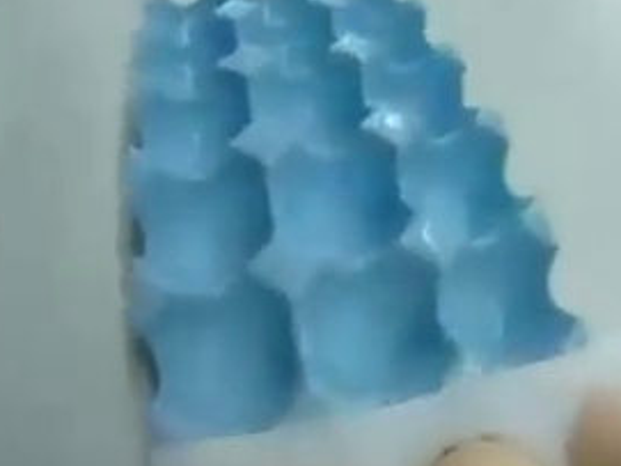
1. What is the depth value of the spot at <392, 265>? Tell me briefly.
Somewhere near 15.7 cm.
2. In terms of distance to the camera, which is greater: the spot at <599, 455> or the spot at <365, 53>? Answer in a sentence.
The spot at <365, 53> is further away.
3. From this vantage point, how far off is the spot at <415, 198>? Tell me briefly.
Depth: 16.6 cm.
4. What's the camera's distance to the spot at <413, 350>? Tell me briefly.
Roughly 14.4 cm from the viewpoint.
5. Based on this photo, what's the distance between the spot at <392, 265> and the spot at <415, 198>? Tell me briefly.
Looks like 2.7 cm.
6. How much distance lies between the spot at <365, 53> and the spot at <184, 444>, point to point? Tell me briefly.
Around 16.6 cm, point to point.
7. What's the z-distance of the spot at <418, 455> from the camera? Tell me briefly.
Looks like 12.1 cm.
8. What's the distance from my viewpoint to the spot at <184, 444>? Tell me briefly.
12.3 cm from the camera.
